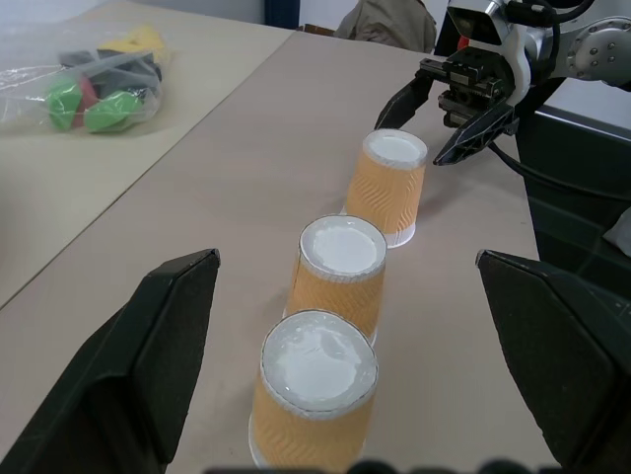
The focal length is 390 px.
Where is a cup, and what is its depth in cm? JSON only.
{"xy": [314, 392], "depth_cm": 15.5}
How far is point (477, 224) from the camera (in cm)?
37.0
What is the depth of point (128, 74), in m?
0.43
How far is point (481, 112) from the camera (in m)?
0.30
